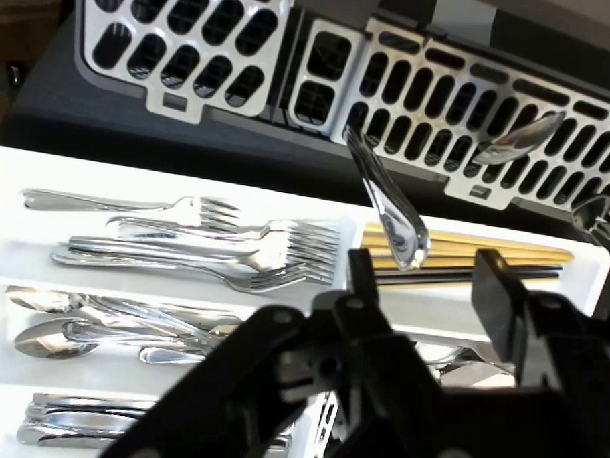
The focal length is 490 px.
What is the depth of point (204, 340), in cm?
42.8
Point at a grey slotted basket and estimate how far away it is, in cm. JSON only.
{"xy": [402, 96], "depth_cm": 25.1}
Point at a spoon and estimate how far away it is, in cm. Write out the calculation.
Location: (519, 139)
Endpoints: (477, 163), (562, 121)
Apparent size = √((562 - 477)² + (163 - 121)²) = 95 px
Real size ≈ 4.8 cm
Depth = focal length · real size / apparent size = 490 · 4.8 / 95 = 24.8 cm
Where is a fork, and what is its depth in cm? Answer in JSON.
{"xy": [600, 215], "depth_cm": 29.3}
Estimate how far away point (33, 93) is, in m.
0.355
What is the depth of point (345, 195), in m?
0.412
